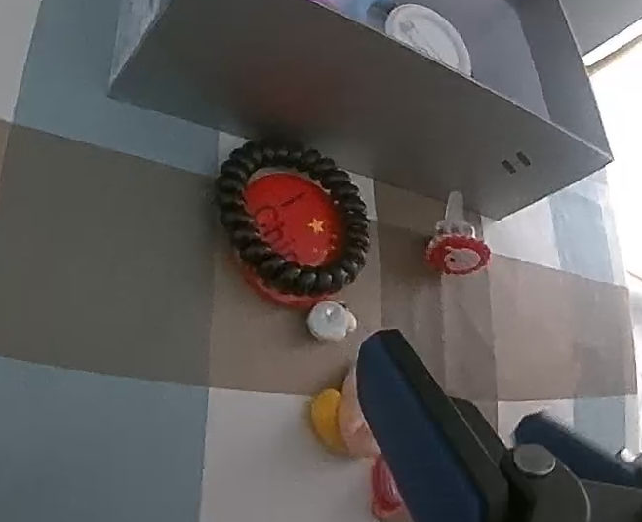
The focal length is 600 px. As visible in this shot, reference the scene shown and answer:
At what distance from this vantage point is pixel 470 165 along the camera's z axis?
0.699 ft

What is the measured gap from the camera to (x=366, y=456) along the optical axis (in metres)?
0.18

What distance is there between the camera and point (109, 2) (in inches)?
6.70

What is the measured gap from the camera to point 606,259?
325 millimetres

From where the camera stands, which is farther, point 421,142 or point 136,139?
point 421,142

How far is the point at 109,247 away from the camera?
150 mm

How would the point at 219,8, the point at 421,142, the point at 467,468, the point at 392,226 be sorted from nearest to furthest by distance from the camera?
1. the point at 467,468
2. the point at 219,8
3. the point at 421,142
4. the point at 392,226

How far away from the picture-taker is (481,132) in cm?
19.1

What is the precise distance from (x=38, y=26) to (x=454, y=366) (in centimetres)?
18.3

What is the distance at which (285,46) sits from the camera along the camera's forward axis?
14.6 cm

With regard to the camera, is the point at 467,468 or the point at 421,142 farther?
the point at 421,142

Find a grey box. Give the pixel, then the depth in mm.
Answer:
(342, 94), 168 mm

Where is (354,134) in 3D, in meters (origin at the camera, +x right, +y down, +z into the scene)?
(0.011, -0.040, 0.190)

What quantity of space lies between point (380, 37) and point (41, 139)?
0.09 meters

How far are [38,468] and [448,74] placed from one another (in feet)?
0.48

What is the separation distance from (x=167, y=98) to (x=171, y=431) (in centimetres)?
9.3

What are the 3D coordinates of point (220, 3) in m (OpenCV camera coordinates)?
(-0.022, -0.060, 0.130)

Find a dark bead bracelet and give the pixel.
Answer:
(291, 216)

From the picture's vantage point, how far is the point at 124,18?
0.17 meters

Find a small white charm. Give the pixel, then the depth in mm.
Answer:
(330, 320), 179 mm
